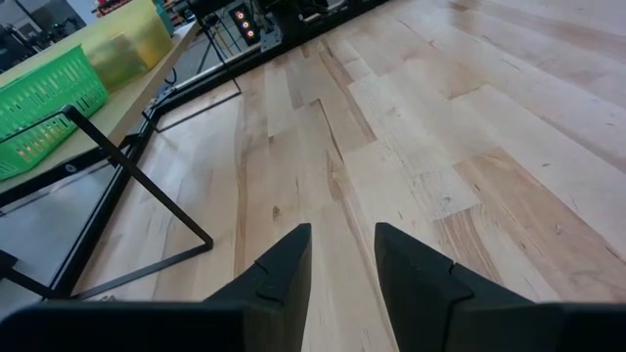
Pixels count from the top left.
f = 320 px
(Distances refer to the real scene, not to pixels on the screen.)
the point at (424, 153) → the point at (374, 258) length:
12.0 cm.
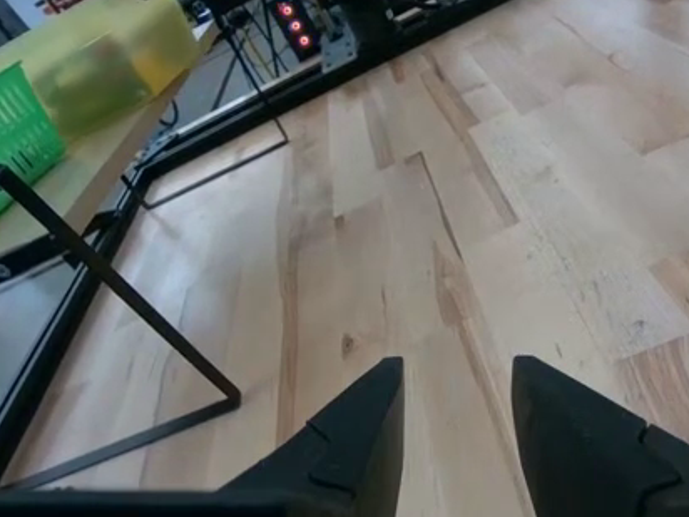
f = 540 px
the point at (352, 440) → the point at (658, 209) length:
28.4 cm.
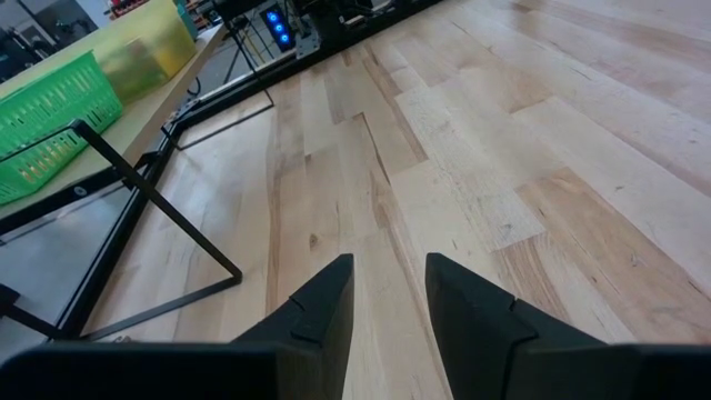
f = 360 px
the point at (256, 79) → the point at (477, 89) length:
49.0 cm.
